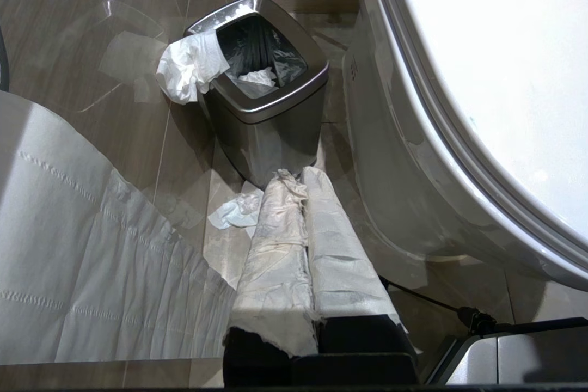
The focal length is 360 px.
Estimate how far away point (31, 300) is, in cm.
14.8
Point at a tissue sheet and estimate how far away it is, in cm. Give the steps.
Location: (63, 278)
Edge pixels: (75, 130), (75, 361)
Apparent span = 361 − 130 = 231 px
True span ≈ 11.3 cm
Depth = focal length × true span ÷ apparent span = 360 × 11.3 ÷ 231 = 17.6 cm
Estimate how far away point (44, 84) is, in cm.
28.7
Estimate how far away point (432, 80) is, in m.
0.344
